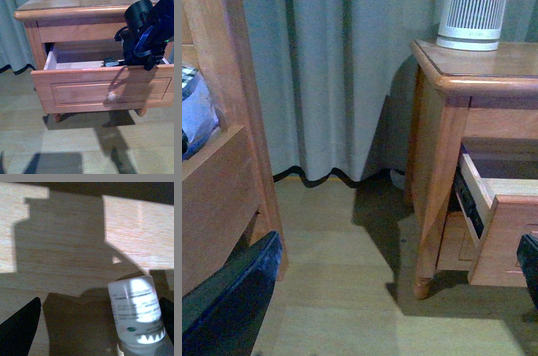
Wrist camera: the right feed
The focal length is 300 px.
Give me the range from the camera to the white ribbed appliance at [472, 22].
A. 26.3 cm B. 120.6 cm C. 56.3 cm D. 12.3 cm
C.
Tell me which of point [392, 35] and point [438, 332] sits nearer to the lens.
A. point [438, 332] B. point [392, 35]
A.
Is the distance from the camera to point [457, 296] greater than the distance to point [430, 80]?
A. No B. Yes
B.
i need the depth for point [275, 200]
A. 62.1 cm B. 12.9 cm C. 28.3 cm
A.
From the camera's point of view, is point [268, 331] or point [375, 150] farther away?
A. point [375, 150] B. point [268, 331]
A.
